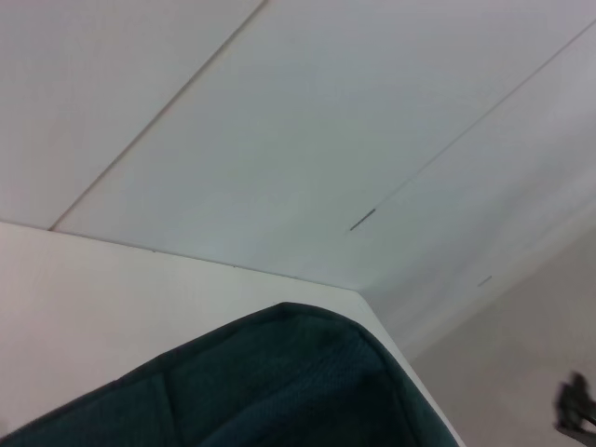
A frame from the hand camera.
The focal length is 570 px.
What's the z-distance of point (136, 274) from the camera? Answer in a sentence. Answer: That's 491 millimeters.
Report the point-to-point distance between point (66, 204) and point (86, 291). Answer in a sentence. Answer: The distance is about 67 millimeters.
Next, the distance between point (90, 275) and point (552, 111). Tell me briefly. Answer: Roughly 592 millimeters.
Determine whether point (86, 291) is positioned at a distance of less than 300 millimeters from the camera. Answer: Nope.
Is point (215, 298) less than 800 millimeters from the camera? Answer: Yep.
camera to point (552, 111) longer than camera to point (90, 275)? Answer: Yep.
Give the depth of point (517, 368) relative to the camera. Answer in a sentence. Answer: I'd say 1578 millimeters.
